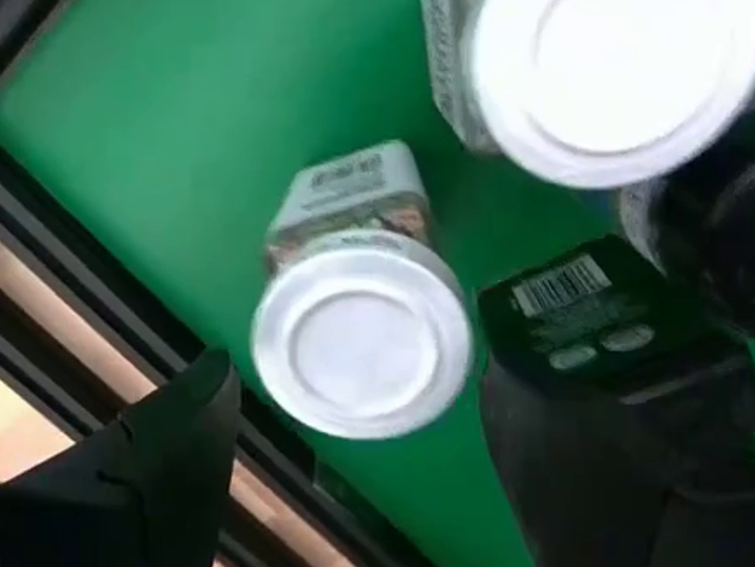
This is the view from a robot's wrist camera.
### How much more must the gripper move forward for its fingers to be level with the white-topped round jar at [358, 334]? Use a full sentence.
The along-axis distance from the fingertips to the white-topped round jar at [358, 334] works out to 0.020 m.

